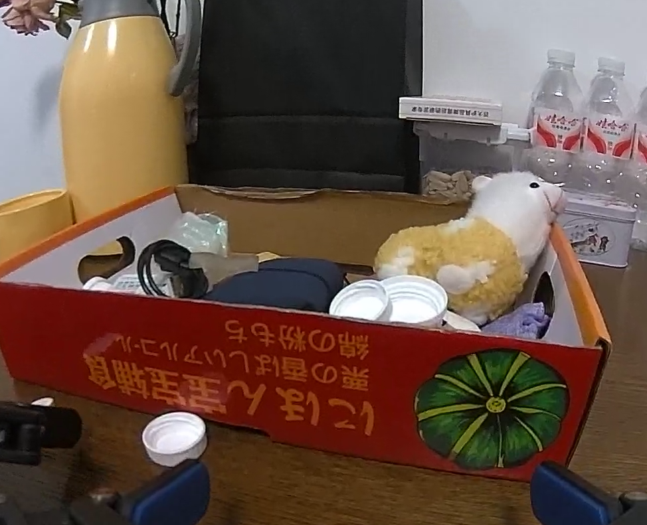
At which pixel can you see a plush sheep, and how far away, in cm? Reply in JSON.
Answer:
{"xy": [457, 260], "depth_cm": 27.6}

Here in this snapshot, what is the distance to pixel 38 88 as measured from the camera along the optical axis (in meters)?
0.779

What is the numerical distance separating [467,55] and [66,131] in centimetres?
46.7

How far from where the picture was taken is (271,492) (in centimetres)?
18.6

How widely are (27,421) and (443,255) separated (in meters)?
0.234

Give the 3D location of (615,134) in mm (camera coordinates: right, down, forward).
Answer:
(325, -161, 481)

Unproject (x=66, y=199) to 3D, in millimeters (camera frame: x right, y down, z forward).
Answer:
(-265, -74, 460)

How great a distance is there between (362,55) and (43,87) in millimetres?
638

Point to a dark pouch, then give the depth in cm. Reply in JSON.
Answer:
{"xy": [271, 285], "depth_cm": 28.7}

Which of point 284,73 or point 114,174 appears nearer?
point 114,174

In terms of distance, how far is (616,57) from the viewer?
492mm

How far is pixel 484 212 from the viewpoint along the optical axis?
0.990ft

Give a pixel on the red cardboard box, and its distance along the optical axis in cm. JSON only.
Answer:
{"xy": [305, 380], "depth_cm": 19.5}

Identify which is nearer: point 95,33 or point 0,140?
point 95,33

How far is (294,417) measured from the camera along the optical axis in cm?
20.5

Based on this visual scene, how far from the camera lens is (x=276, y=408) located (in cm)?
20.6

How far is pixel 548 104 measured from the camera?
51.3 centimetres

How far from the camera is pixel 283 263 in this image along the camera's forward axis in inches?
13.39

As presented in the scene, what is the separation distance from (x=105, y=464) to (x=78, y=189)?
1.161 ft

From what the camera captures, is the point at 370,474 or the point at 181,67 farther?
the point at 181,67

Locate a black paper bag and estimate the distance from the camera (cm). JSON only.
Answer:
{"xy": [310, 67], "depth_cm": 51.9}

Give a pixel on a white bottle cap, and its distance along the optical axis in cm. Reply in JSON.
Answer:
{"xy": [175, 439], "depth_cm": 20.6}
